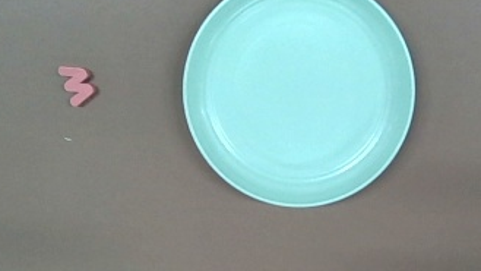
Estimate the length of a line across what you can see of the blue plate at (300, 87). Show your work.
Physical size ≈ 19.7 cm
Opposite edges: (183, 89), (414, 89)
Size in pixels = 414 - 183 = 231 px
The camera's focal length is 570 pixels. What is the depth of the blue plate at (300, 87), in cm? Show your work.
Depth = focal length * physical size / size in pixels = 570 * 19.7 / 231 = 48.6 cm
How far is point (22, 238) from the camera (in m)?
0.546
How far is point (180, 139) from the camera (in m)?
0.518
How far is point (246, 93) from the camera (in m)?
0.500
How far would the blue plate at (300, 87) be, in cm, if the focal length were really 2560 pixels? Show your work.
Depth = focal length * physical size / size in pixels = 2560 * 19.7 / 231 = 218.3 cm
